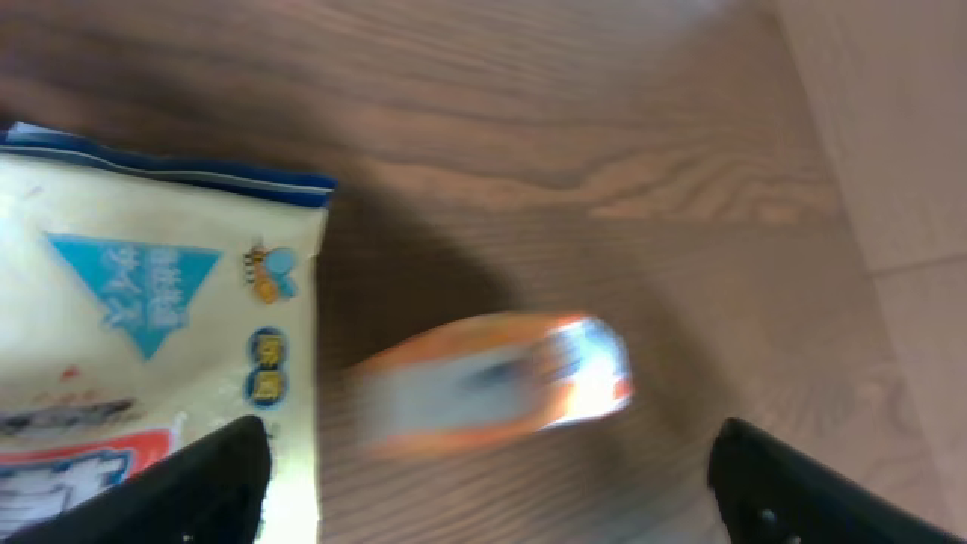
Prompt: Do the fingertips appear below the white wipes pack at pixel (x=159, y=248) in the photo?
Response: Yes.

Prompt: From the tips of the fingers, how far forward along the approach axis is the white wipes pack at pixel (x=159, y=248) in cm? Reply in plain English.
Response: That'd be 2.7 centimeters.

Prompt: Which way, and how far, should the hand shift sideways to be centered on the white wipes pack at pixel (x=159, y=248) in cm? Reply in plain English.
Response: Just about 7.1 centimeters to the left.

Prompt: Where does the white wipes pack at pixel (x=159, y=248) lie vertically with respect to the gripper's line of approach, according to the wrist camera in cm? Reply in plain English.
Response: Moving 3.0 centimeters up aligns it.

